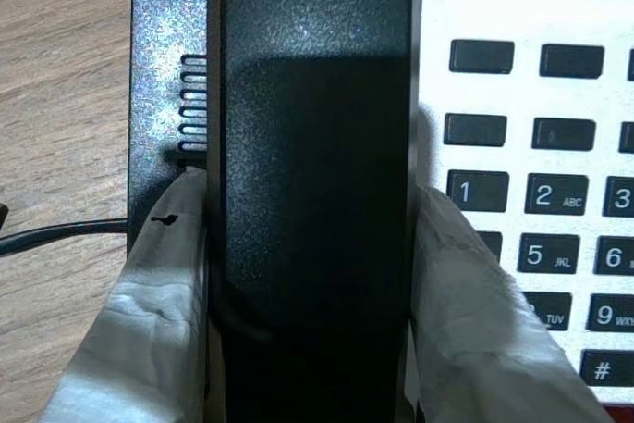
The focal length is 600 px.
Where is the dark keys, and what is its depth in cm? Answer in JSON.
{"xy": [566, 198], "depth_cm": 14.7}
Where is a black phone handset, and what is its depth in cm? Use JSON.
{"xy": [316, 115], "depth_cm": 11.8}
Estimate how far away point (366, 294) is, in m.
0.120
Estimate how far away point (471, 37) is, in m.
0.140
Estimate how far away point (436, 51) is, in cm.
14.0
